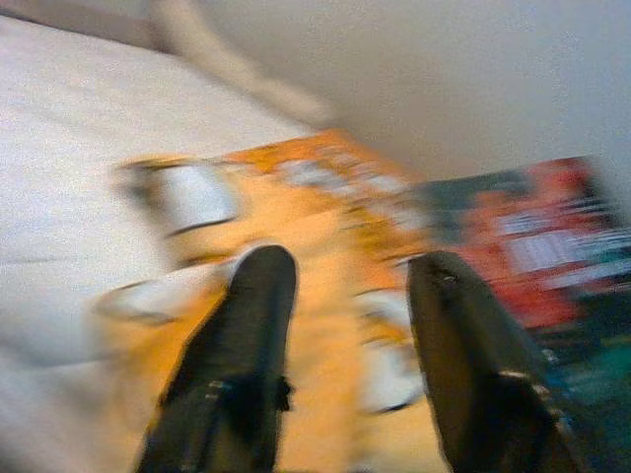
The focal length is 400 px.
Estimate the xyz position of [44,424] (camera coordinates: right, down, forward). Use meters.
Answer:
(-0.252, 0.172, 0.363)

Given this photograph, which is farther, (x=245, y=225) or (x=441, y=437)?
(x=245, y=225)

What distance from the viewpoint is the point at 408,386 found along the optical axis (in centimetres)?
50.0

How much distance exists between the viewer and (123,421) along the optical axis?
0.29m

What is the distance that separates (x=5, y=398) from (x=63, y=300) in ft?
0.32

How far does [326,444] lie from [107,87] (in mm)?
958

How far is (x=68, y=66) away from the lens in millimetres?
927

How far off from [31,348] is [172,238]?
0.584 ft

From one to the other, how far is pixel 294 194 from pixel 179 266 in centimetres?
26.1

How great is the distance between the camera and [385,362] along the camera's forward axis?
0.52m

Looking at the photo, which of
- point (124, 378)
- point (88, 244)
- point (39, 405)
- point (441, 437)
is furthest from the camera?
point (88, 244)

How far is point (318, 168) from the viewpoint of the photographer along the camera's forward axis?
3.682 feet

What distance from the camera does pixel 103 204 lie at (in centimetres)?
54.3

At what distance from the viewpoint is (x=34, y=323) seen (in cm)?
38.7

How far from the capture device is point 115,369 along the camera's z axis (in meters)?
0.34

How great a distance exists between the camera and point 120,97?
0.93 m

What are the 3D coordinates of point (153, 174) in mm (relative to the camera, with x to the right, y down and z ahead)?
(-221, -82, 529)

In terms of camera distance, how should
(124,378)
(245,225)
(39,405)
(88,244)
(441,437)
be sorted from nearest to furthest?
(441,437), (124,378), (39,405), (88,244), (245,225)

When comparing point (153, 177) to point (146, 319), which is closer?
point (146, 319)

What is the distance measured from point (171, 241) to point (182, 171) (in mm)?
116

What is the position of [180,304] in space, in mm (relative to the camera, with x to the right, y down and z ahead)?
(-130, 64, 373)

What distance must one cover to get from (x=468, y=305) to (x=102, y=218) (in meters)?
0.55
